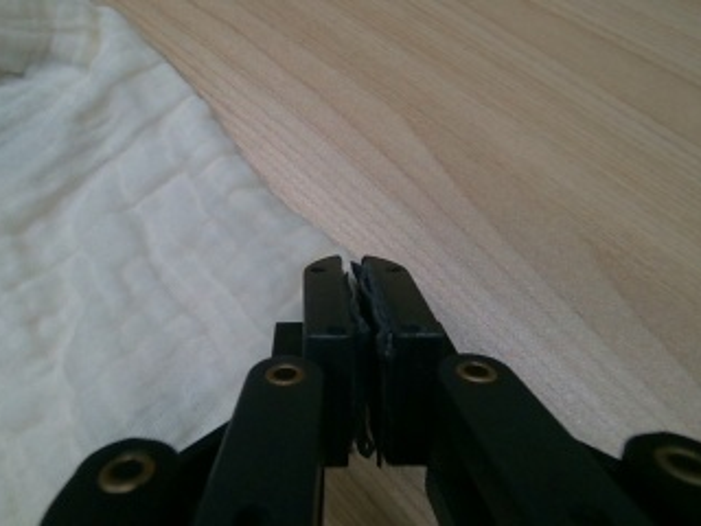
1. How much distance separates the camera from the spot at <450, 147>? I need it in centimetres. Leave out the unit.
13.9
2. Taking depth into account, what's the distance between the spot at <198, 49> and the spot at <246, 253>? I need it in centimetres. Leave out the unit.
8.1
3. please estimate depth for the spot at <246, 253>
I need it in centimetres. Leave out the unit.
12.4
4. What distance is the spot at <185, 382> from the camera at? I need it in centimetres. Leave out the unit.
10.9
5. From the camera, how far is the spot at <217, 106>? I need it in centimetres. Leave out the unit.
14.6
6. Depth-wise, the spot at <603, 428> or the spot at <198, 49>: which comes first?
spot at <603, 428>
